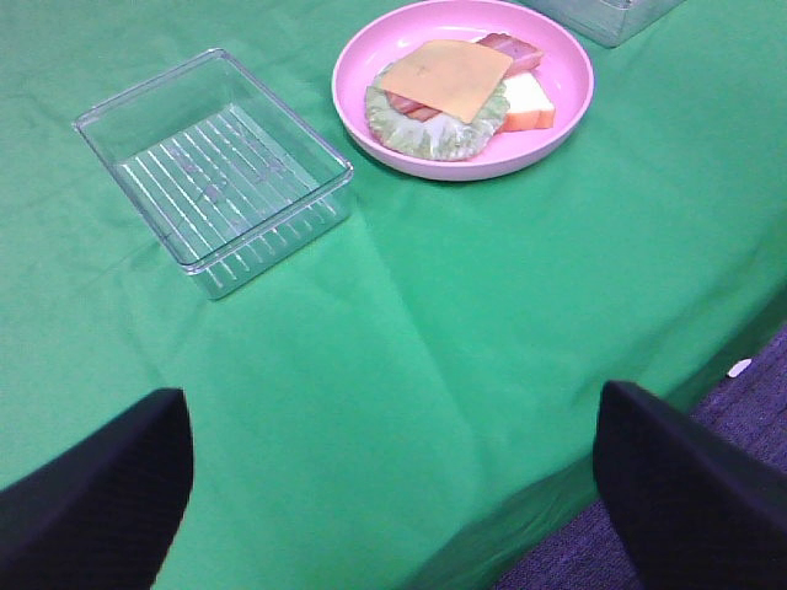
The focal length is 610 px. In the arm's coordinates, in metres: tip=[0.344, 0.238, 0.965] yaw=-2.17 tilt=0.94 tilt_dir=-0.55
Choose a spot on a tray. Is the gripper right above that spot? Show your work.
Tray: at (215, 172)
Where the gripper would land: (411, 574)
Error right in the picture: about -0.152 m
Error up in the picture: about 0.290 m
Picture right, in the arm's axes = (cos(yaw), sin(yaw)) = (cos(-2.17), sin(-2.17)) = (-0.564, -0.826)
Picture up, in the arm's axes = (-sin(yaw), cos(yaw)) = (0.826, -0.564)
Move = error right * picture right + error up * picture up = -0.152 * (-0.564, -0.826) + 0.290 * (0.826, -0.564) = (0.325, -0.038) m
New position = tip + move = (0.344, 0.238) + (0.325, -0.038) = (0.669, 0.200) m
Length of the move = sqrt(0.325^2 + (-0.038)^2) = 0.327 m
Lined up (within 0.02 m)? 0.327 >= 0.02, so no
